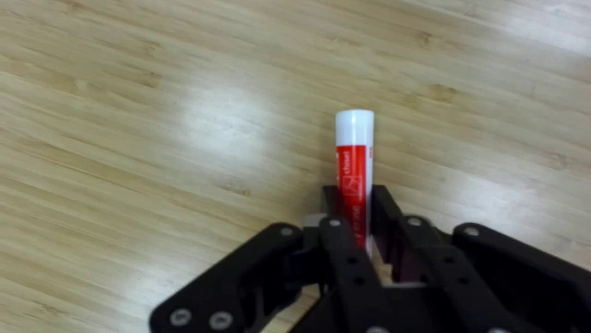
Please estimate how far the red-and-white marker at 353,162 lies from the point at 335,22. Approximately 7.6 cm.
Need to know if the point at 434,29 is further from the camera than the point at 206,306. Yes.
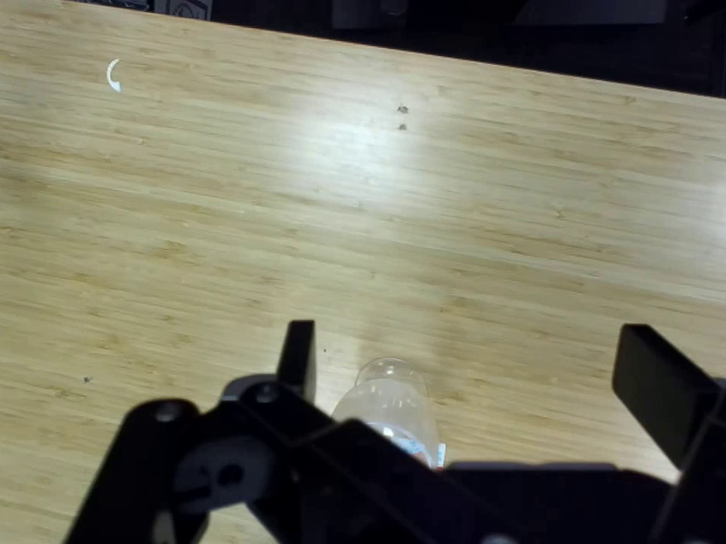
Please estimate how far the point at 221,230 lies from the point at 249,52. Approximately 15.4 cm.
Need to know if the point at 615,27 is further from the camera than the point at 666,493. Yes.
